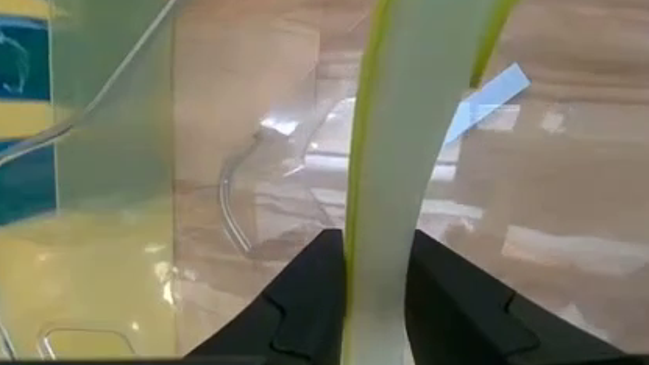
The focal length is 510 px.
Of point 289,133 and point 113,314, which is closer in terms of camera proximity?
point 289,133

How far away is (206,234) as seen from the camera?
252 millimetres

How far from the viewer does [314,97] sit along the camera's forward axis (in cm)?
21.2

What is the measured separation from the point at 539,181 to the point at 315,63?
99mm

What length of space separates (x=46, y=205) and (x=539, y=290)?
19.3cm

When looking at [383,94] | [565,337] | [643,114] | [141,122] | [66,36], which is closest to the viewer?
[565,337]

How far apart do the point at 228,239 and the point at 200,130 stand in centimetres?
5.4

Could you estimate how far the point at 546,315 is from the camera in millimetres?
68

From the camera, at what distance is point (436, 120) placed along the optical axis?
0.09 metres

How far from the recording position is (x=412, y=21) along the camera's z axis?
8.3 centimetres

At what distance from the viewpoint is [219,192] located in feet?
0.80

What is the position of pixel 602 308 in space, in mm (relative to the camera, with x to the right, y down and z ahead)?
(95, 43, 173)

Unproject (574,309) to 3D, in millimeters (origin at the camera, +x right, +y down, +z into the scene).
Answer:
(88, 44, 177)

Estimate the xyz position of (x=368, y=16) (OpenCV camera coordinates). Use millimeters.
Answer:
(17, -65, 194)

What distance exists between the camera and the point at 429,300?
85 mm

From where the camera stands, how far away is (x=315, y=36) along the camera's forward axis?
207 mm

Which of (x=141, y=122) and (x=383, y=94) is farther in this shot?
(x=141, y=122)

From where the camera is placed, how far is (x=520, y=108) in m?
0.17

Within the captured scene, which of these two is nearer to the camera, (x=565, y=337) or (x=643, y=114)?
(x=565, y=337)

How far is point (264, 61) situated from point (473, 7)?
0.490ft

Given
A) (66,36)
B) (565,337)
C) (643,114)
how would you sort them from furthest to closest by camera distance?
(66,36)
(643,114)
(565,337)

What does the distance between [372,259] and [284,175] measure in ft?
0.44
